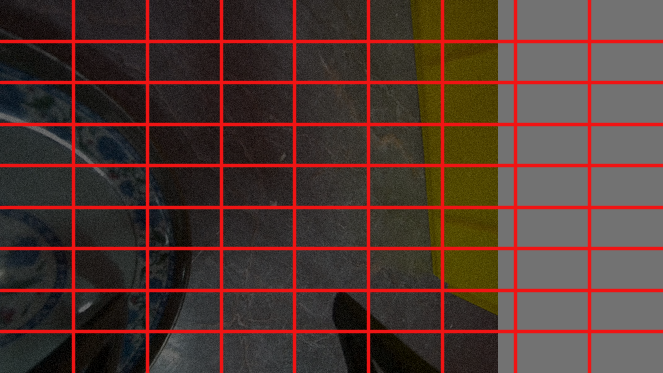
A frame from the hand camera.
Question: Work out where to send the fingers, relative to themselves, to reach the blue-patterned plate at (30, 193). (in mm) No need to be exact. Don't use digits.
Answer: left seventy-two millimetres; up fifty-one millimetres; forward seven millimetres

